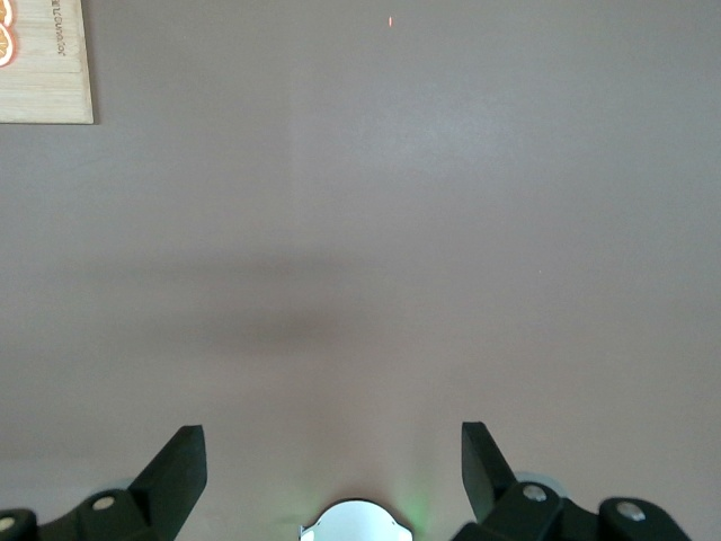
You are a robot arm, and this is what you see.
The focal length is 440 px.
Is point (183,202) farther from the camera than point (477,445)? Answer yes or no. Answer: yes
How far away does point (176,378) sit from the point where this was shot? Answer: 27.0 inches
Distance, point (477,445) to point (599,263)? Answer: 24.4 inches
